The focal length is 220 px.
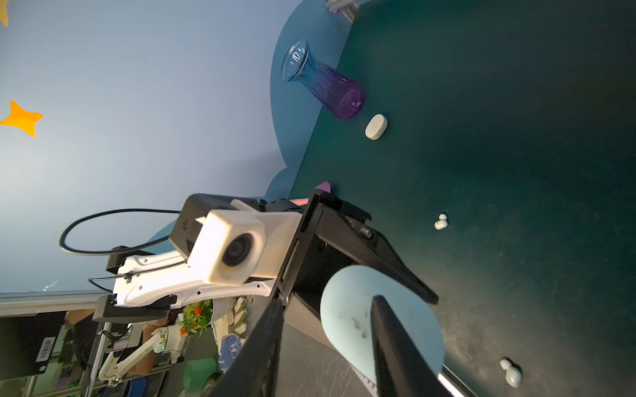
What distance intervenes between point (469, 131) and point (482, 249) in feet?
0.66

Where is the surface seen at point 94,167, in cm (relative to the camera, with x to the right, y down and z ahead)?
(-53.2, -4.0, 52.8)

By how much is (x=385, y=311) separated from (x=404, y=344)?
0.02 metres

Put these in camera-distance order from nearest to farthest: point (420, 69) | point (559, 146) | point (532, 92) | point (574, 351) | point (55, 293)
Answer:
point (574, 351) < point (559, 146) < point (532, 92) < point (420, 69) < point (55, 293)

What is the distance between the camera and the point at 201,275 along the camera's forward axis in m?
0.12

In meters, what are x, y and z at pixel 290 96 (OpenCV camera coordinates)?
(-0.091, -0.272, 0.731)

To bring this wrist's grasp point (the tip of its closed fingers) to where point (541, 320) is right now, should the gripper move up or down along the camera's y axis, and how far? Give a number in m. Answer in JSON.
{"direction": "down", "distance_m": 0.119}

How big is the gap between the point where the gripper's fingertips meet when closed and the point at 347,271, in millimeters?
28

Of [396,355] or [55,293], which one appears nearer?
[396,355]

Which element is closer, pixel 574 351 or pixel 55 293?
pixel 574 351

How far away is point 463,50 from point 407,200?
1.016 feet

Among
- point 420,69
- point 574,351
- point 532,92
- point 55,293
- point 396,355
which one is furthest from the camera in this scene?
point 55,293

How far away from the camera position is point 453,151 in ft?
1.40

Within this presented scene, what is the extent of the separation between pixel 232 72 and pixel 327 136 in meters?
0.32

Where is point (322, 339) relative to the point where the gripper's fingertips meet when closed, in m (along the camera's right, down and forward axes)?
(-0.002, 0.039, 0.045)

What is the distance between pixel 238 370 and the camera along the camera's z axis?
0.07 m

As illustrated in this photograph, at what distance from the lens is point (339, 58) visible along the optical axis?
2.554ft

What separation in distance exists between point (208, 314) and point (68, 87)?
0.69 m

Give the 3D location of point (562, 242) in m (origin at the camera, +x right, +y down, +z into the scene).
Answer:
(0.330, 0.072, 0.301)

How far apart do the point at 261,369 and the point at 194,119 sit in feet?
2.18

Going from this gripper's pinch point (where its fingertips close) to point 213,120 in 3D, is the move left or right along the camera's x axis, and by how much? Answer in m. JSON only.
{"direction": "left", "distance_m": 0.303}

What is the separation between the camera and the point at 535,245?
31.8 centimetres

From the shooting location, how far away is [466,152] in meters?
0.41

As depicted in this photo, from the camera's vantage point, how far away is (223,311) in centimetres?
80.7

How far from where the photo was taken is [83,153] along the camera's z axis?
0.51 m

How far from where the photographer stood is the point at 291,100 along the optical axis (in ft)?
2.42
